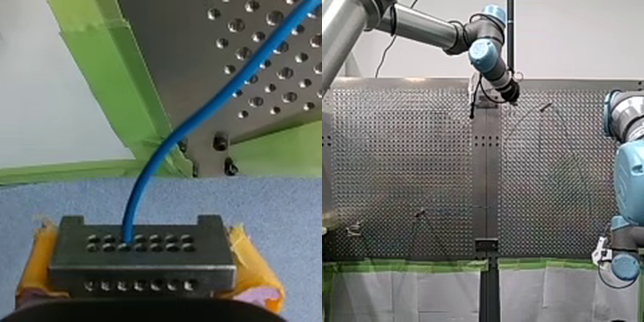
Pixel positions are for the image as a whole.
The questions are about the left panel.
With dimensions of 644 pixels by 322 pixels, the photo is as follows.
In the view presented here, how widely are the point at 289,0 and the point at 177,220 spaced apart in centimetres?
26.0

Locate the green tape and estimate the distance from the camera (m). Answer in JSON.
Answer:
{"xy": [109, 44], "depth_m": 0.305}

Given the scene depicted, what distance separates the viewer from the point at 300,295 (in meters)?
0.542

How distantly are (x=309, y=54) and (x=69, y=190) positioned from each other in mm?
254

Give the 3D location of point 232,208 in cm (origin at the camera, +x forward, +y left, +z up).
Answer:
(46.8, -6.6, -4.4)

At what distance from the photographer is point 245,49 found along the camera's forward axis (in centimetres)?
29.8

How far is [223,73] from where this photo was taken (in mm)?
311

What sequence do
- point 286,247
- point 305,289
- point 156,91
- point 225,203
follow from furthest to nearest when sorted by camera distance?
point 305,289 → point 286,247 → point 225,203 → point 156,91

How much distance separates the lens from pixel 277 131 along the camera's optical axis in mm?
347

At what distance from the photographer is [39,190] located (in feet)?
1.525

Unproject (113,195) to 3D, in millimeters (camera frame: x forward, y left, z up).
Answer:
(462, 44, -32)

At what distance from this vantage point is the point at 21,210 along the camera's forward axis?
0.483 meters

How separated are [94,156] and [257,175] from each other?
130 millimetres

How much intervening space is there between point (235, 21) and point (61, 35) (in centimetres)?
10.3

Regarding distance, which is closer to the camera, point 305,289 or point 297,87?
point 297,87

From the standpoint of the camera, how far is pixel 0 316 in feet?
1.919

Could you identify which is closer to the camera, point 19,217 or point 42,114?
point 42,114

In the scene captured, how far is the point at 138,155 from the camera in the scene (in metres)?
0.399

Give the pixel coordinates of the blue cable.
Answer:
(243, 78)
